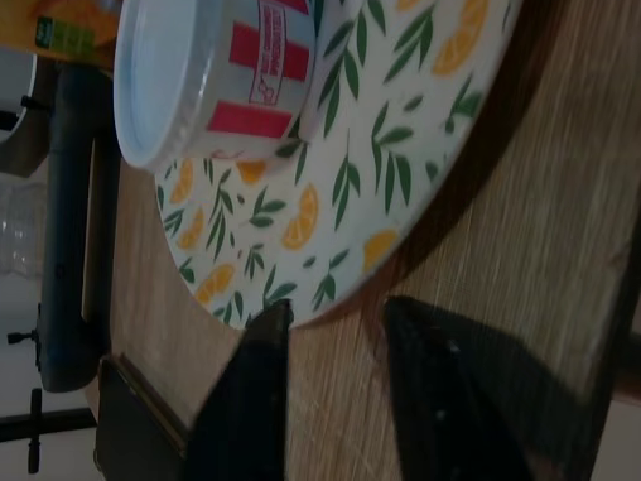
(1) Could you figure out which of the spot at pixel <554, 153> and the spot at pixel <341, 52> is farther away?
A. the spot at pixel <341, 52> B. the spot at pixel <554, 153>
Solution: A. the spot at pixel <341, 52>
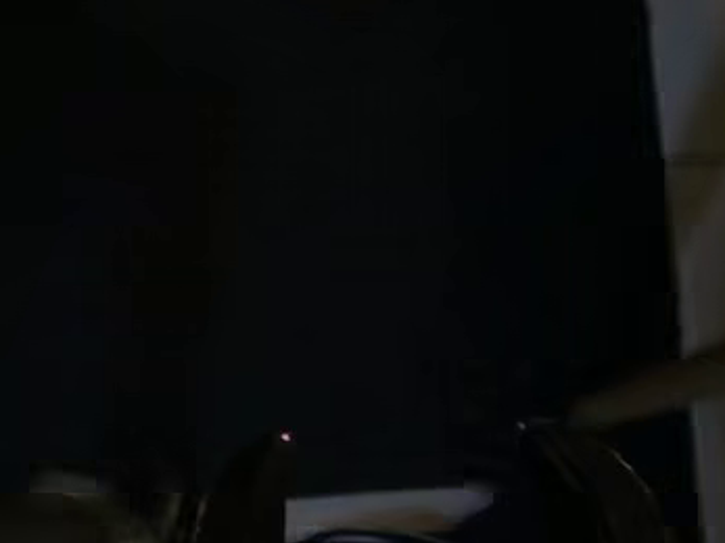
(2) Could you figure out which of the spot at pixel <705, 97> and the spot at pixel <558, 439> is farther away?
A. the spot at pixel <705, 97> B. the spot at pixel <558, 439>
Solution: A. the spot at pixel <705, 97>
